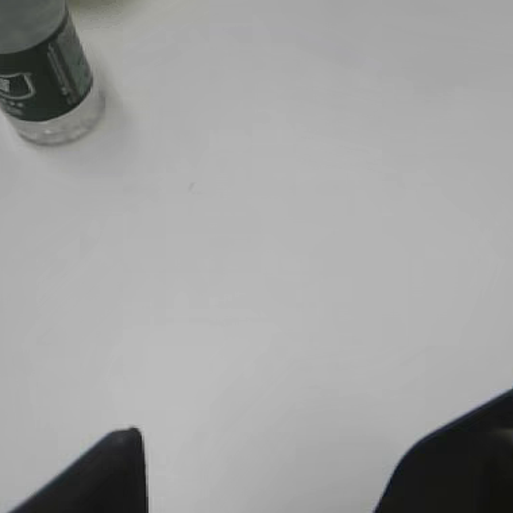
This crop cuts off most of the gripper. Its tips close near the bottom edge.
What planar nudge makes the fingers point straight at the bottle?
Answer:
left: 5.6 in, then up: 2.9 in
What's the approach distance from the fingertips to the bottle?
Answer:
around 10.4 in
